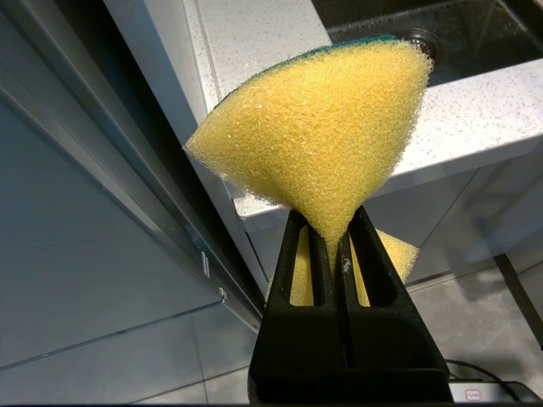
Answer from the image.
**Question:** At what distance from the camera does the point at [452, 65] appear?
1: 717 mm
2: 335 mm
3: 156 mm
**Answer:** 1

**Question:** Please determine whether the point at [438, 172] is closer to the camera than the point at [189, 206].
1: No
2: Yes
**Answer:** 1

**Question:** In this picture, how far from the camera is the point at [436, 104]?
1: 787 mm
2: 1534 mm
3: 2992 mm
4: 403 mm
**Answer:** 4

**Question:** Range to the point at [436, 172]?
1: 118 mm
2: 384 mm
3: 213 mm
**Answer:** 2

**Question:** How much distance separates the camera from the point at [434, 135]?
1: 161 mm
2: 104 mm
3: 384 mm
4: 249 mm
**Answer:** 3

**Question:** Where along the depth axis is the point at [537, 105], counting from the camera?
1: 136 mm
2: 274 mm
3: 193 mm
4: 389 mm
**Answer:** 4

**Question:** Straight-line distance, the point at [438, 172] to the point at [189, 206]?
1: 90 mm
2: 153 mm
3: 260 mm
4: 441 mm
**Answer:** 3

